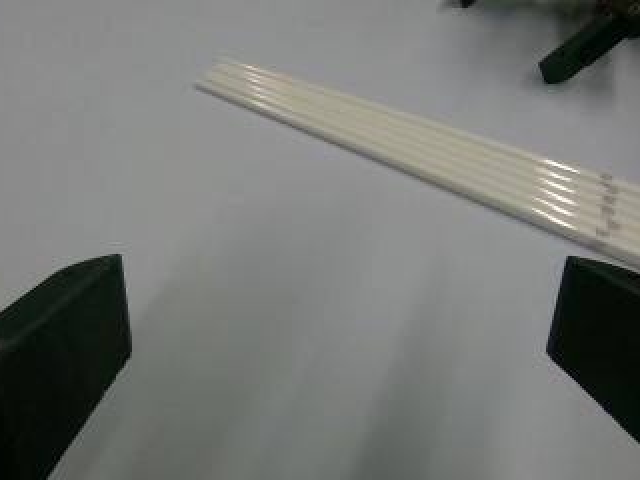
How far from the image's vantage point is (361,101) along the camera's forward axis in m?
0.239

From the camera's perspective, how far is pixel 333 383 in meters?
0.155

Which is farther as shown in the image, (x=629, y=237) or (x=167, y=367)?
(x=629, y=237)

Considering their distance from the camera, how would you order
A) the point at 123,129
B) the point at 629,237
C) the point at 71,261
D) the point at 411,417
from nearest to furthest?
the point at 411,417, the point at 71,261, the point at 629,237, the point at 123,129

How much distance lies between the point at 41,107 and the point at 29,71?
0.117 ft

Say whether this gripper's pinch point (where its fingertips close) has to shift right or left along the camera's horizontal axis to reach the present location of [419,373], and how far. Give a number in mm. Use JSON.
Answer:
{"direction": "right", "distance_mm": 31}

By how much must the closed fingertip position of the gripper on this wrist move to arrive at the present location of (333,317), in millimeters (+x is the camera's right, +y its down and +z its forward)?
(1, 22, 55)

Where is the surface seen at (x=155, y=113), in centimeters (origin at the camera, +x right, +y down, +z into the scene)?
(-8.8, -6.8, 22.7)

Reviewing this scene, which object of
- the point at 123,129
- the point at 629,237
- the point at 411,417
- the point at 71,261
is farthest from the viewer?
the point at 123,129

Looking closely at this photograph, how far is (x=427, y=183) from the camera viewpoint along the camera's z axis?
8.36 inches

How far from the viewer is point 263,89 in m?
0.241

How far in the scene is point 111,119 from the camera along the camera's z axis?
0.222 meters

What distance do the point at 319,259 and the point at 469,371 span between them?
0.235 feet

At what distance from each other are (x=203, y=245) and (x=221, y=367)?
0.177 ft

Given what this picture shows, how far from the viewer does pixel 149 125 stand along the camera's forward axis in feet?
0.728

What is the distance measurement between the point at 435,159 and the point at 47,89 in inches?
8.37

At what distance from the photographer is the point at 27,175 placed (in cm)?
19.7

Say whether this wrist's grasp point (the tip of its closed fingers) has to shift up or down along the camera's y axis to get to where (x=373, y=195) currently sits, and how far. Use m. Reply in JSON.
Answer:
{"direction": "up", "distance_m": 0.029}

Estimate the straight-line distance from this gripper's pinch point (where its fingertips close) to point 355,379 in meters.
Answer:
0.060

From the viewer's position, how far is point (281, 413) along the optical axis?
5.80 inches

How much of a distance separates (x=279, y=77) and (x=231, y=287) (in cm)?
13.6

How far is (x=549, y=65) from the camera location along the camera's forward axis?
25.0cm

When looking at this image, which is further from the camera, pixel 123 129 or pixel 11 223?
pixel 123 129

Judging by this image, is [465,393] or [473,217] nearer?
[465,393]

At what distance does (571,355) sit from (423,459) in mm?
79

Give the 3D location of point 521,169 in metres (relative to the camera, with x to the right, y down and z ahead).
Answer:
(0.097, -0.034, 0.214)

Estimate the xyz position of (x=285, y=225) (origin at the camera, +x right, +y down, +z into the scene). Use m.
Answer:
(-0.016, -0.007, 0.192)
